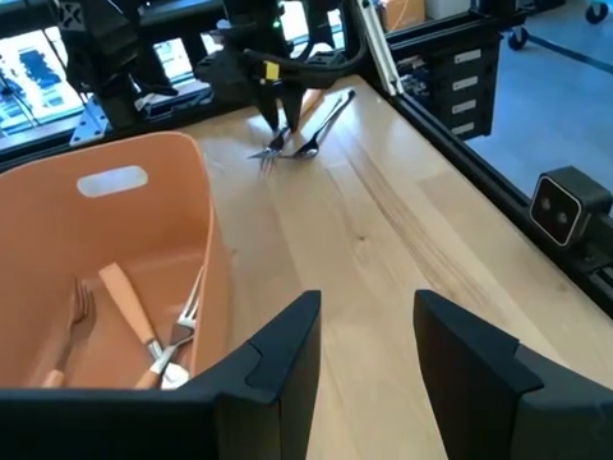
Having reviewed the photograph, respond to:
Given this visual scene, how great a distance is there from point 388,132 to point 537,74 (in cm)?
231.8

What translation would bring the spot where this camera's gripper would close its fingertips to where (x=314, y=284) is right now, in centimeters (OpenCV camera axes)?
(-0.8, 2.5, 23.8)

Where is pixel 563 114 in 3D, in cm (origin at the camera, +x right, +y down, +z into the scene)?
(126.8, -57.0, 196.0)

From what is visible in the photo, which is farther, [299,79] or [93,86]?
[93,86]

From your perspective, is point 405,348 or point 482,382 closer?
point 482,382

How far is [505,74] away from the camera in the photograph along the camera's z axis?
93.22 inches

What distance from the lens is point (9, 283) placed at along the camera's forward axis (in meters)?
0.332

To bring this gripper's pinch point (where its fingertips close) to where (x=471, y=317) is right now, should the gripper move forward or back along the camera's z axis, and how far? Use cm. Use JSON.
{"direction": "back", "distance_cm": 2.3}

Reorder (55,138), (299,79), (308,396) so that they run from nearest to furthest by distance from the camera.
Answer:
(308,396) < (299,79) < (55,138)

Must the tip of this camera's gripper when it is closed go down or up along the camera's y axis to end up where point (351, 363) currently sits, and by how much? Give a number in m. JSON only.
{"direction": "down", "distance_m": 0.073}

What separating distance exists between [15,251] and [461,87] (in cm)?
65.9

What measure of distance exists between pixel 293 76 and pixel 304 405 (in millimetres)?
409

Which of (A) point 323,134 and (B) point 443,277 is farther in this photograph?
(A) point 323,134

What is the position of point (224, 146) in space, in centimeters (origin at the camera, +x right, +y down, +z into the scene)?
(-10.8, -11.1, 55.4)

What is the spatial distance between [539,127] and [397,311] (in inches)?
78.83

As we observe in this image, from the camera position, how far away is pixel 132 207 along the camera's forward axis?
0.369 m

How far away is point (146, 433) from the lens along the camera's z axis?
0.118ft

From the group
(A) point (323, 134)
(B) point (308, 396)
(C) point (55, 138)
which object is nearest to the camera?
(B) point (308, 396)

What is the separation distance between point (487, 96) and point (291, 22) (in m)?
0.411

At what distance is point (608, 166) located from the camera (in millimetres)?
1622

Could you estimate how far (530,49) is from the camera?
8.394ft

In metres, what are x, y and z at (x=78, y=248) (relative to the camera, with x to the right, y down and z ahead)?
(-0.204, 0.017, 0.380)

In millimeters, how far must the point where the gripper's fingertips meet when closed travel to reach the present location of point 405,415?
178

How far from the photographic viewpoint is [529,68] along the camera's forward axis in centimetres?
237.6

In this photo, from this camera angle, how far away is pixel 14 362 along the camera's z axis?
1.047ft

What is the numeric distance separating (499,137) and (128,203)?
1938 millimetres

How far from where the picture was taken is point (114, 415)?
0.117 ft
